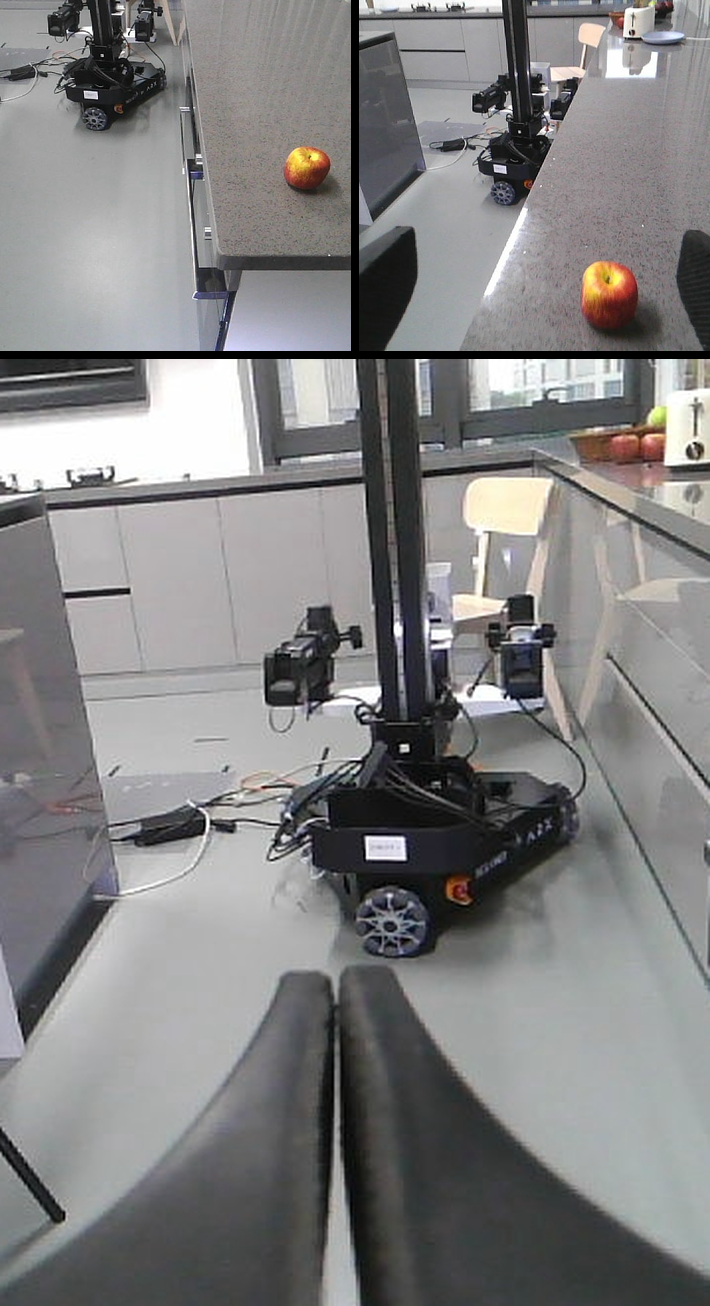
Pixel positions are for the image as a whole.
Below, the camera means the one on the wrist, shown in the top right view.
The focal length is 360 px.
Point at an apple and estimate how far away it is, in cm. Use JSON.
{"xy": [609, 294], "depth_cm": 40.5}
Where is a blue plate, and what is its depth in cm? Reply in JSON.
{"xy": [662, 36], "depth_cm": 204.1}
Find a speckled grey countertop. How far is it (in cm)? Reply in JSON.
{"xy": [647, 145], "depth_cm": 87.8}
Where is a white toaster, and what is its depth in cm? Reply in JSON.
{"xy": [638, 20], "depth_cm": 205.1}
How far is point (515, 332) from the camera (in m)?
0.44
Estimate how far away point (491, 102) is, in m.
2.39
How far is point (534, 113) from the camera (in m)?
2.38
